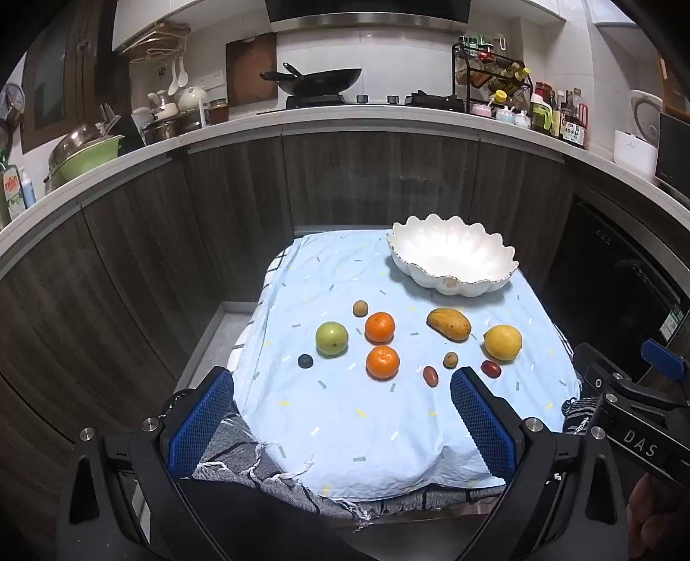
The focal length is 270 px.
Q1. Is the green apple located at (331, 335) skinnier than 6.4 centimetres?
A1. yes

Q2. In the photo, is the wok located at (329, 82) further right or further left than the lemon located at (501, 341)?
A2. left

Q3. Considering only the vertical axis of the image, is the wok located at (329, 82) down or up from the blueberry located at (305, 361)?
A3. up

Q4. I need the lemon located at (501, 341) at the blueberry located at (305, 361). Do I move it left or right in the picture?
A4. left

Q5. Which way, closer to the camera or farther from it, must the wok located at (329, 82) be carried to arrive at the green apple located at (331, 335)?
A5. closer

